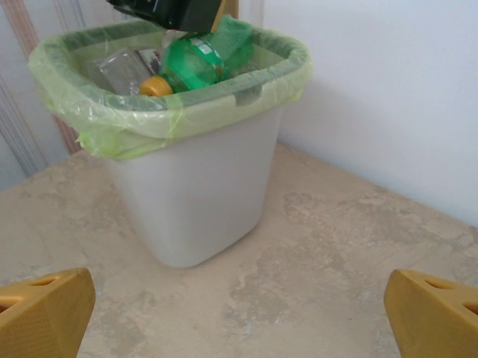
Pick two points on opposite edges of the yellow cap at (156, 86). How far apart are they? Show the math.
Real size ~ 2.8 cm
Edge pixels: (140, 86), (170, 86)
Size in pixels = 170 - 140 = 30 px
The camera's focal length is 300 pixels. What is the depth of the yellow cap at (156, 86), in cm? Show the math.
Depth = focal length * real size / size in pixels = 300 * 2.8 / 30 = 28.0 cm
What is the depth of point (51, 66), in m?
0.28
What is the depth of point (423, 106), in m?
0.50
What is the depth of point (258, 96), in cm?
26.8
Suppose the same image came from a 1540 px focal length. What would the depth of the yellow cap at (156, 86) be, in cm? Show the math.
Depth = focal length * real size / size in pixels = 1540 * 2.8 / 30 = 143.7 cm
